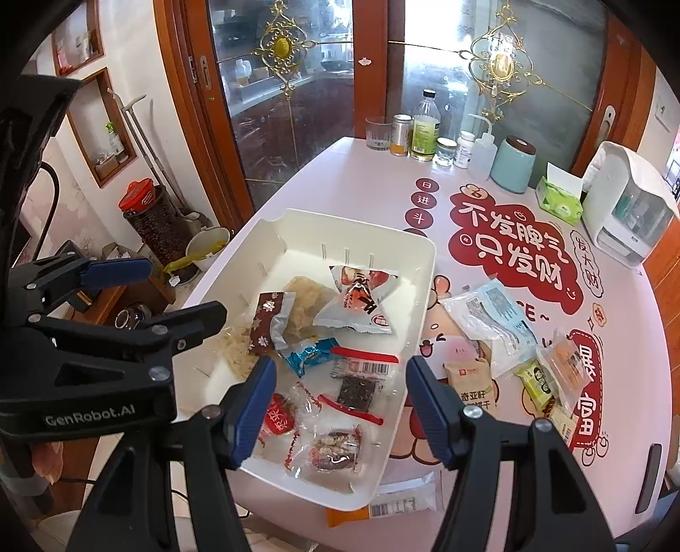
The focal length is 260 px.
The photo places the tan cracker bag located at (471, 382) at a depth of 0.277 m.
The distance between the lens and the surface at (293, 507) is 0.213 m.
The Euclidean distance from the tan cracker bag located at (471, 382) to the surface at (498, 233) measures 0.325 m.
